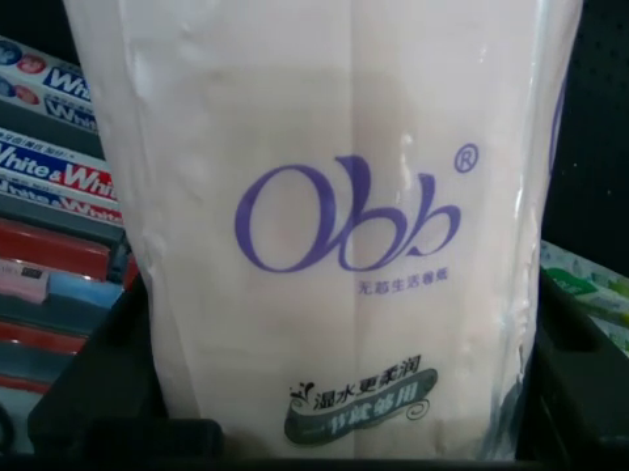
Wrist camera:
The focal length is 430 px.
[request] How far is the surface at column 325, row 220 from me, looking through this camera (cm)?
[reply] 6.2 cm
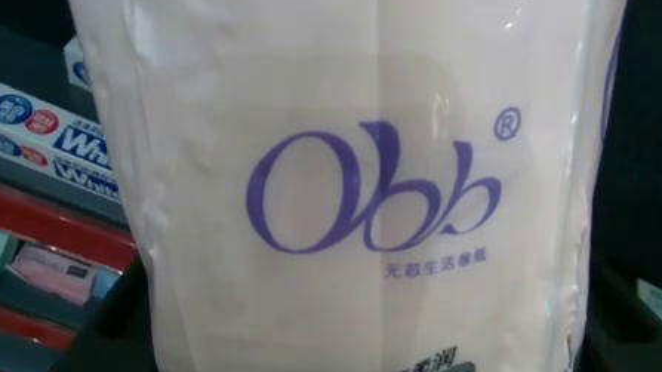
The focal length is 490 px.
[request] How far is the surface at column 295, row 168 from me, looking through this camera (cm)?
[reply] 6.2 cm
